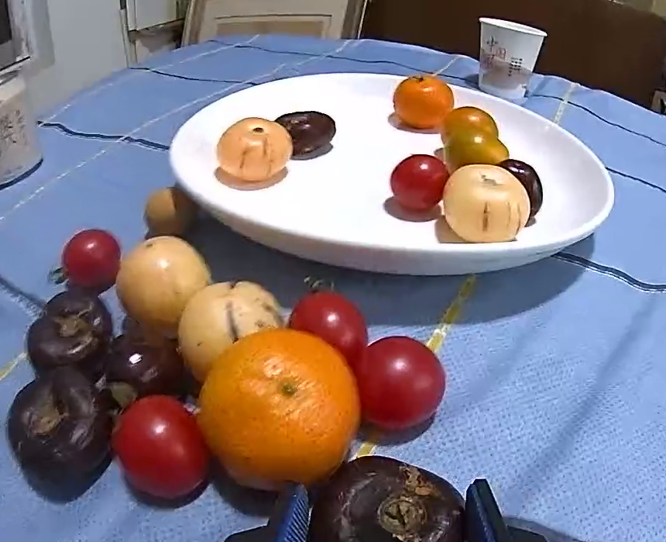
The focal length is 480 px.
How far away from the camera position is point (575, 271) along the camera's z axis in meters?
0.23

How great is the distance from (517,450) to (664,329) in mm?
115

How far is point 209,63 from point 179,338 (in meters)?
0.52

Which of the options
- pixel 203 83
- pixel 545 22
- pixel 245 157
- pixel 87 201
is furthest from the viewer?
pixel 545 22

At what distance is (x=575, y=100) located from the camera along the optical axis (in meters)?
0.48

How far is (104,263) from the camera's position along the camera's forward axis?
209 mm

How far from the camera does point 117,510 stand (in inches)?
5.02

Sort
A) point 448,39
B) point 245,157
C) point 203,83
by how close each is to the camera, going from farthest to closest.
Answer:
1. point 448,39
2. point 203,83
3. point 245,157

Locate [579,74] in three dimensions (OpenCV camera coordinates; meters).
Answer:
(0.629, -0.566, 1.089)

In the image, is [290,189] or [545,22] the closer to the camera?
[290,189]

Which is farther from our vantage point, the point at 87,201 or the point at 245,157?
the point at 87,201

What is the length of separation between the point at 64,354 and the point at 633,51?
1357 mm

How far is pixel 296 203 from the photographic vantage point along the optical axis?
0.836 feet

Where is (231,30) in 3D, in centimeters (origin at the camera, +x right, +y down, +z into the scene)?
(-34.5, -80.1, 140.7)

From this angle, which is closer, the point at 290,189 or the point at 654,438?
the point at 654,438

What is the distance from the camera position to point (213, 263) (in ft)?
0.75

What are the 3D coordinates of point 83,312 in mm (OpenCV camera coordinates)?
(-100, 12, 173)

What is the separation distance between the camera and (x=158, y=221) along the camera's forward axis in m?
0.23

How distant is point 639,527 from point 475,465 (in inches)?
2.44

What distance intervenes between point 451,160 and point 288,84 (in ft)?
0.51

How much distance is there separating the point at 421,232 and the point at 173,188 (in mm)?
130

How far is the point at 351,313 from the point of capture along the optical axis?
163mm

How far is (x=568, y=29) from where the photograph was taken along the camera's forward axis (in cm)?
105.1
